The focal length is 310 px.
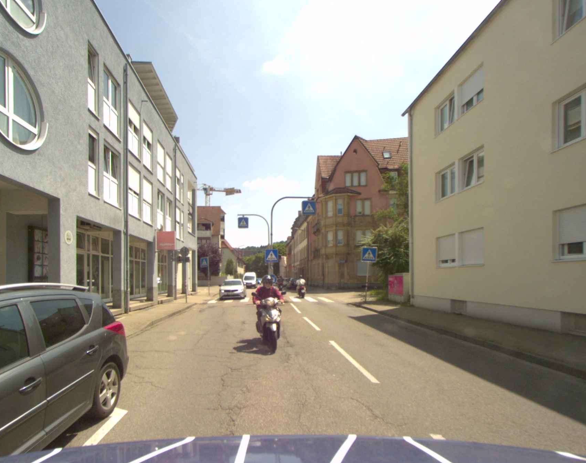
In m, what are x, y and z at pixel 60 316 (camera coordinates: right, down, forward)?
(-2.29, 0.81, 2.68)

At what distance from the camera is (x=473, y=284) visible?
1192 centimetres

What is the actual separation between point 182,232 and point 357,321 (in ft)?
51.3

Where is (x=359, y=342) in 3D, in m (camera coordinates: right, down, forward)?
(1.69, 2.93, 8.29)

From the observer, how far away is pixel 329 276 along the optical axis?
122ft

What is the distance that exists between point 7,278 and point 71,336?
7806 millimetres

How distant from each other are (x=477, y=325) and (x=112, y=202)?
13739 millimetres

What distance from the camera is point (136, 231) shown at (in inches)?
531

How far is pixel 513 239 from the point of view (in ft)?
34.1

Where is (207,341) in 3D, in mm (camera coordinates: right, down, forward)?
(-2248, 2843, 7586)

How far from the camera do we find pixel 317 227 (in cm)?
4304

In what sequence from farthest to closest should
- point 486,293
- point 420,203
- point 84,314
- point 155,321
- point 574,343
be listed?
point 420,203 > point 486,293 > point 155,321 > point 574,343 > point 84,314

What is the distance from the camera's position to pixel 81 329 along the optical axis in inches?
116

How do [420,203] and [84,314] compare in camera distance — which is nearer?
[84,314]

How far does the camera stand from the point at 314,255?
43217mm

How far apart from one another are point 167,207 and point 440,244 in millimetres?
14701

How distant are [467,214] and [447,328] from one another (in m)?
4.37

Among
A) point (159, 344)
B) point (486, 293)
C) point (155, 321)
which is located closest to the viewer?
point (159, 344)

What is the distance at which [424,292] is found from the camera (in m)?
15.1

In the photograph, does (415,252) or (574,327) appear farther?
(415,252)

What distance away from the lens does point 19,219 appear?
844 centimetres

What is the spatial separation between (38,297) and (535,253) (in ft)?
48.6

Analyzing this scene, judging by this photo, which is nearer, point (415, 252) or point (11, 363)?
point (11, 363)
